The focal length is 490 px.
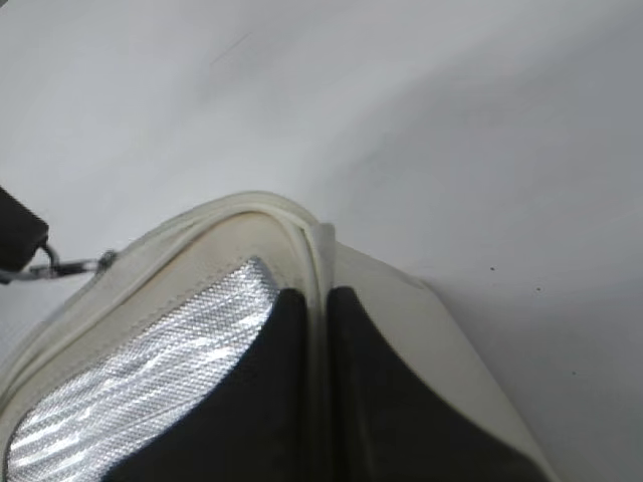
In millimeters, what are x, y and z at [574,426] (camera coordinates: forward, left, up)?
(205, -103, -84)

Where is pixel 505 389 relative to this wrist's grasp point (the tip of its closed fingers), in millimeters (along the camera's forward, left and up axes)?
(101, -83, -49)

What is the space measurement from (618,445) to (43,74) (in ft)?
1.932

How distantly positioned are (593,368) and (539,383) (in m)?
0.023

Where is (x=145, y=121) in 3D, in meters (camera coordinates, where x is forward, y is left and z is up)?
(0.417, 0.150, 0.086)

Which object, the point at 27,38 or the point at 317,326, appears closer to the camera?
the point at 317,326

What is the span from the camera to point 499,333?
9.07 inches

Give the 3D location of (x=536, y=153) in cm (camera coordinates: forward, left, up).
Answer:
(24.8, -10.6, 3.5)

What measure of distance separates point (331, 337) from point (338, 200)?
0.202 m

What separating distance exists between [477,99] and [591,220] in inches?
3.52

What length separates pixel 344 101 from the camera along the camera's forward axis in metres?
0.319

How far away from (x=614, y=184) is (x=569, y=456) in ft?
0.393

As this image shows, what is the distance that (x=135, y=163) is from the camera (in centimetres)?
40.4

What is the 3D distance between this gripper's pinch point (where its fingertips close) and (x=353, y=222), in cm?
16.9

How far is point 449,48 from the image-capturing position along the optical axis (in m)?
0.292

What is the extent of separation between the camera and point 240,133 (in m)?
0.356

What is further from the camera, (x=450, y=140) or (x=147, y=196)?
(x=147, y=196)

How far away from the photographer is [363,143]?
0.302 m

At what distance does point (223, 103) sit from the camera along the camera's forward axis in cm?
37.6

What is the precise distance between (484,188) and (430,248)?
0.042m

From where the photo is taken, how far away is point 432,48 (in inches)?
11.75

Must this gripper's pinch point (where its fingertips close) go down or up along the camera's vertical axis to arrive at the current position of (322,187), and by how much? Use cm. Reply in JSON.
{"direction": "up", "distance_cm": 4.8}

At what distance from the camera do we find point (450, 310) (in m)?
0.245

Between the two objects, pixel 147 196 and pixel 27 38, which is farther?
pixel 27 38

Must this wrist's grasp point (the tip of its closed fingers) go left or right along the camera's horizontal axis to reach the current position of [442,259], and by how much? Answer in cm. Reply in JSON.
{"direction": "right", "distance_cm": 6.3}

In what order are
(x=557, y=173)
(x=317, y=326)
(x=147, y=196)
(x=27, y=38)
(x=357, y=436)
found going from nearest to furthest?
(x=357, y=436) → (x=317, y=326) → (x=557, y=173) → (x=147, y=196) → (x=27, y=38)

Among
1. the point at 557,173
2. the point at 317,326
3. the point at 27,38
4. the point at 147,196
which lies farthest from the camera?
the point at 27,38
